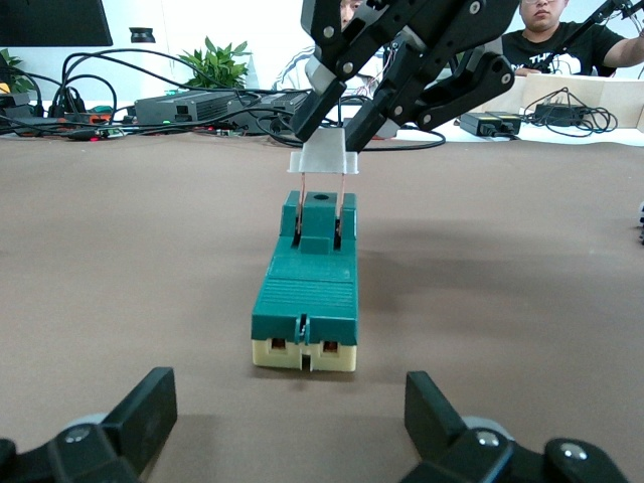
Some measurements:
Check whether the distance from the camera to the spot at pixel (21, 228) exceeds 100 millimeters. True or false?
True
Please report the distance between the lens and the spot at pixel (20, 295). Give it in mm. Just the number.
220
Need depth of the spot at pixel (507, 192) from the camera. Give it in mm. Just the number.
388
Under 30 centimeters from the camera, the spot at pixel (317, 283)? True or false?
True
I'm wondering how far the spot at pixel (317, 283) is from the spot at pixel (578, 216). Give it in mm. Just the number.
271
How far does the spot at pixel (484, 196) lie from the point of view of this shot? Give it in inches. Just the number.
14.9
